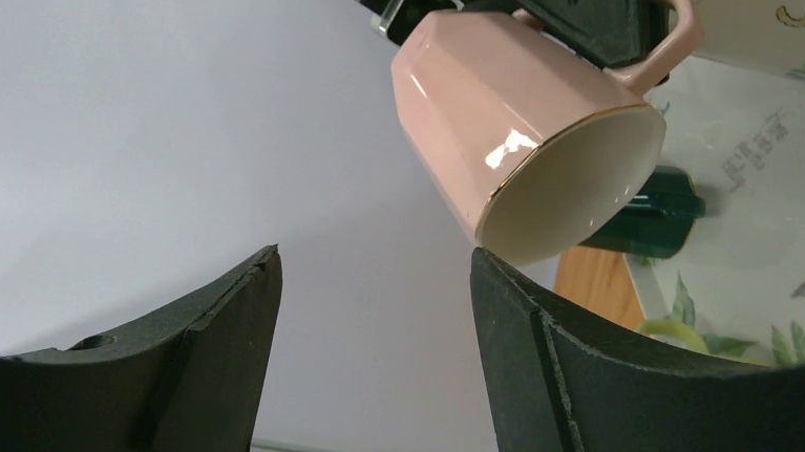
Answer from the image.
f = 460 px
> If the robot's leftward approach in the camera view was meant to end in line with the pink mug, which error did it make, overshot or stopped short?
overshot
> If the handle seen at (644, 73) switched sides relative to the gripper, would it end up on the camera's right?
no
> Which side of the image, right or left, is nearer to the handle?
right
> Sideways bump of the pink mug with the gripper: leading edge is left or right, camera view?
right
